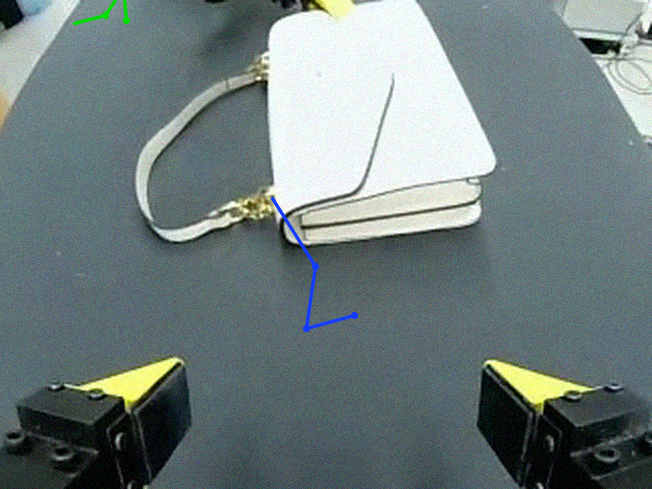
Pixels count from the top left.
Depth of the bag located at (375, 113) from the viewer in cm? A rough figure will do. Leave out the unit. 26
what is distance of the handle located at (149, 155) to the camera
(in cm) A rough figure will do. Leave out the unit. 34
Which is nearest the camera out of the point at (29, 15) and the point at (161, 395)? point at (161, 395)
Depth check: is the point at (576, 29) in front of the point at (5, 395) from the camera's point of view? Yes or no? no
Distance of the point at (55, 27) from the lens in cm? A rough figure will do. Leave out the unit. 217
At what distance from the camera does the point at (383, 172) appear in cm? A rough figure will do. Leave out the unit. 24
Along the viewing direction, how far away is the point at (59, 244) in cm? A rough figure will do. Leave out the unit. 30
